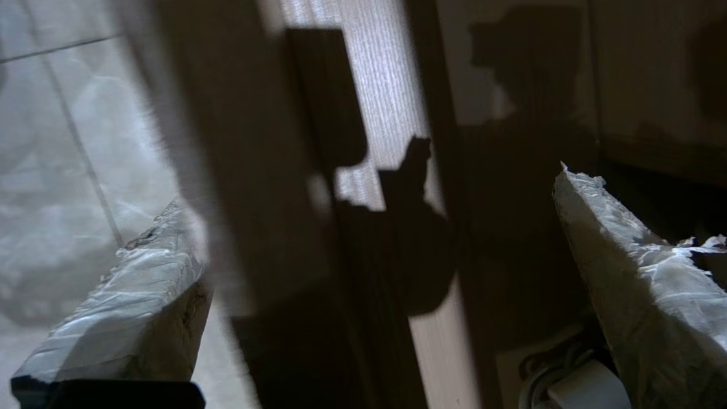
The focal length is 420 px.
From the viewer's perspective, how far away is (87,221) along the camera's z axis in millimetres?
494

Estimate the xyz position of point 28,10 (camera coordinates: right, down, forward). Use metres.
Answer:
(-0.357, -0.207, 0.441)

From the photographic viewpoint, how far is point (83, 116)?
468 millimetres

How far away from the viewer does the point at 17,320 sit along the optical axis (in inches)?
20.56

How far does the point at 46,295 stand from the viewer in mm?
514

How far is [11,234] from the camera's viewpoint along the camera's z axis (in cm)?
49.6

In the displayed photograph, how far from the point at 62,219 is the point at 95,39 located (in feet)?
0.699

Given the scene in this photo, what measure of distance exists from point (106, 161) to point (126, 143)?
3.2cm

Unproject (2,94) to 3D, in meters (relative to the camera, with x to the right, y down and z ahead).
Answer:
(-0.400, -0.122, 0.458)

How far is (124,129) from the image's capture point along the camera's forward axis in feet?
1.557

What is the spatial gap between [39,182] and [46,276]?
0.391ft

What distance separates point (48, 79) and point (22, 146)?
8.5cm

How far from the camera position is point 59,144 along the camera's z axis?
0.473 meters

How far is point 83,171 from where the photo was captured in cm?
48.1
